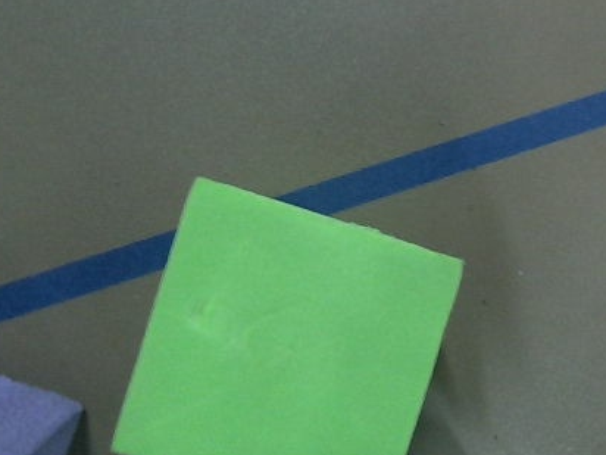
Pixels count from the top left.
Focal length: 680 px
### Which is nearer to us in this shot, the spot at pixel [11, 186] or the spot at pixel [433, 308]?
spot at pixel [433, 308]

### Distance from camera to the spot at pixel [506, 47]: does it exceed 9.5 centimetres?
Yes

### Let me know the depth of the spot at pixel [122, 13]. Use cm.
20

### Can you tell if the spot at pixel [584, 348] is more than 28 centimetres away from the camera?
No

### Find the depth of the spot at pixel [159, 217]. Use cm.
20

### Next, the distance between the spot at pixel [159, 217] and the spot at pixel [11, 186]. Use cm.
4

